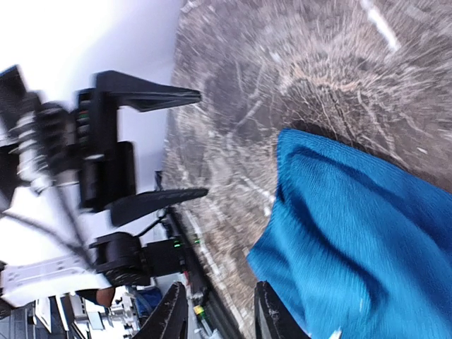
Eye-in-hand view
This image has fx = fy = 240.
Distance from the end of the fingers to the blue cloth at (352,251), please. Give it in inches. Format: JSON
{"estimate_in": 2.9}
